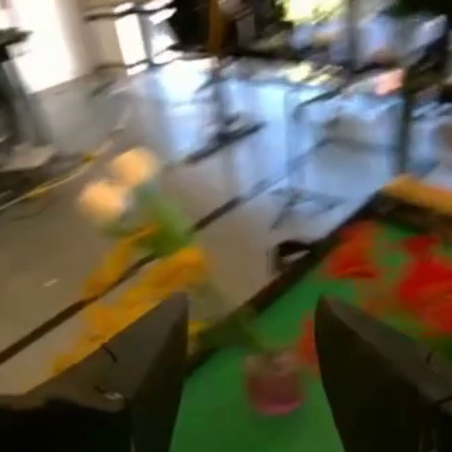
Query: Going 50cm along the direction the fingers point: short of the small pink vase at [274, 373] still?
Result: No
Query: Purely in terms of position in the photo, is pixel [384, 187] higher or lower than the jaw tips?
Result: Higher
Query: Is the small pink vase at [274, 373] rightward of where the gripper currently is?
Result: Yes
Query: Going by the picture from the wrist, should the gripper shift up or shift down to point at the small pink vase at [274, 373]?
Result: Down
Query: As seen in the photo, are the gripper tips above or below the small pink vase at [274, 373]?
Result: Above
